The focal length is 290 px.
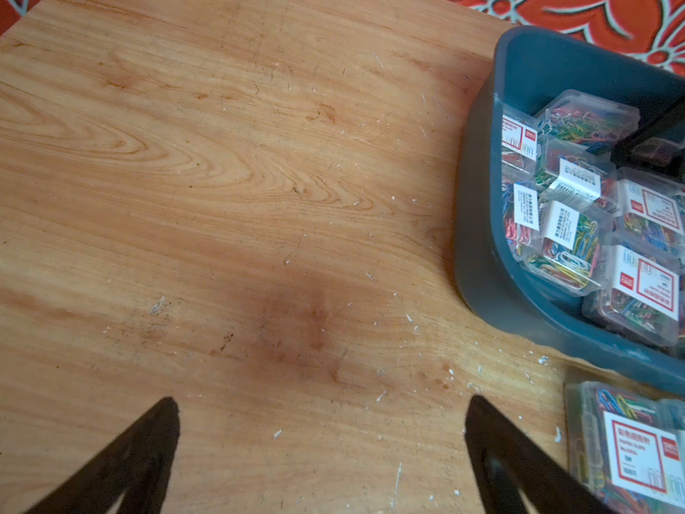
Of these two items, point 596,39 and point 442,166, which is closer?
point 442,166

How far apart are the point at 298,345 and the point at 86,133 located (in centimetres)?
22.1

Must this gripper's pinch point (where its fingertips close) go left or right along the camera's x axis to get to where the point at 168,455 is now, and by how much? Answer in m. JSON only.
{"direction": "left", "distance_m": 0.048}

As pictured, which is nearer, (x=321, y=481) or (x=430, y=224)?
(x=321, y=481)

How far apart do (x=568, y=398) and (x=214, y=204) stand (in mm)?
278

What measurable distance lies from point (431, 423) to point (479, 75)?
33.1 centimetres

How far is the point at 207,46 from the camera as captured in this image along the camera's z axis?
26.1 cm

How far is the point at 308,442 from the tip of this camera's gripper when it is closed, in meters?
0.090

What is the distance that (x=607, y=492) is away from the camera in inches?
6.83

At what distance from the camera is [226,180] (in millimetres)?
216

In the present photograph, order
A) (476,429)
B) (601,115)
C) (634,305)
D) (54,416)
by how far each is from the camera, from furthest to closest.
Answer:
(601,115) > (634,305) > (54,416) > (476,429)

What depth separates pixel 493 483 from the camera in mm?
86

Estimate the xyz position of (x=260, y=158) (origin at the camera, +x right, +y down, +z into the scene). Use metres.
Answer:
(-0.068, -0.076, 0.229)

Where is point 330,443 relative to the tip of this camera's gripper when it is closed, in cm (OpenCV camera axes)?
(-0.1, 5.4, 7.4)

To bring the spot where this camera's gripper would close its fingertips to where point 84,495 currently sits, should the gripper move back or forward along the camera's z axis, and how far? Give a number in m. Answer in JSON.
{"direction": "back", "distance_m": 0.038}

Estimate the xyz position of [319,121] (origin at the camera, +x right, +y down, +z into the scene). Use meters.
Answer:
(-0.021, -0.115, 0.256)

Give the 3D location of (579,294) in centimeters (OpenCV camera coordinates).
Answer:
(17.5, 2.5, 22.8)

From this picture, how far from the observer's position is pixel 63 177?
0.623ft

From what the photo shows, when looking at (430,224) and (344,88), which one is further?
(344,88)

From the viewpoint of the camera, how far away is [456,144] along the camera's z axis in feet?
0.915

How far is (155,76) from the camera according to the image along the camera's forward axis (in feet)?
0.776

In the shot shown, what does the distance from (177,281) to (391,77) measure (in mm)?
271

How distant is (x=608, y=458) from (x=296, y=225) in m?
0.229

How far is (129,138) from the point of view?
0.211 metres

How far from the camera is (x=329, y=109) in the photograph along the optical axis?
263mm

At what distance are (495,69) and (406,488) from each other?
10.55 inches

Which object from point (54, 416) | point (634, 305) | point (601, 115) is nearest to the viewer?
point (54, 416)
